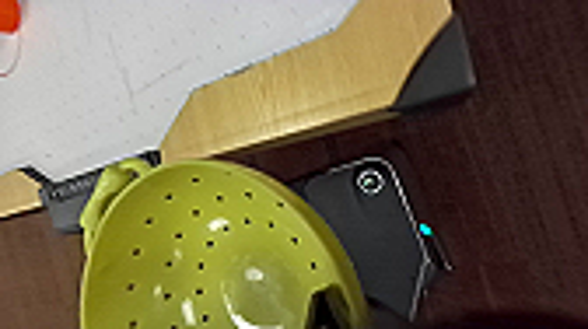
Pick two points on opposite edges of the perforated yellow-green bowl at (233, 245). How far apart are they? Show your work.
Actual span ≈ 11.7 cm
Opposite edges: (89, 245), (337, 245)
Span in the image = 337 - 89 = 248 px
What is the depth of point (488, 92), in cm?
83.8
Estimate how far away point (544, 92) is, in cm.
78.9
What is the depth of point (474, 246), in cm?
89.3
